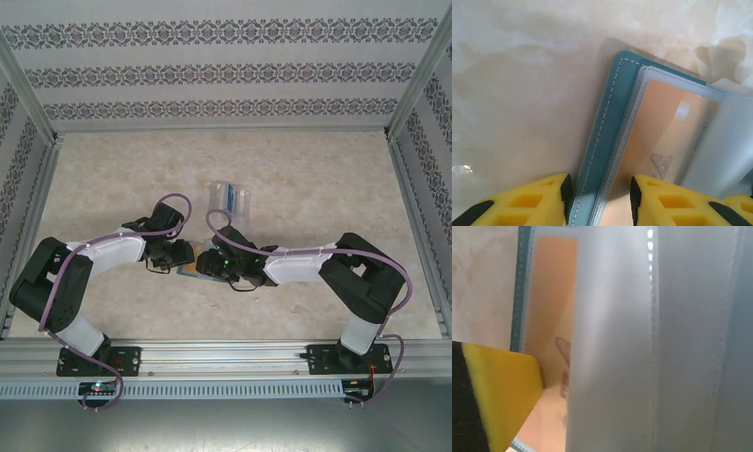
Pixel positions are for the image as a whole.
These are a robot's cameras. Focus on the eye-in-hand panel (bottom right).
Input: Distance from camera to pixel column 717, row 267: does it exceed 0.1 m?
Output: No.
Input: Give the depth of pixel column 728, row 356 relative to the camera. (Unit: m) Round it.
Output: Estimated at 0.08 m.
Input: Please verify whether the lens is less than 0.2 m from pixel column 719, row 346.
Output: Yes.
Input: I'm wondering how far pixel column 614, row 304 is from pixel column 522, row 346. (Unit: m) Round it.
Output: Just about 0.06 m.
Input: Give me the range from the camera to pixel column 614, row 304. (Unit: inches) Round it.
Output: Roughly 3 in.
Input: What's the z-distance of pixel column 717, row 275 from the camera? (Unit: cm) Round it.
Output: That's 8 cm.
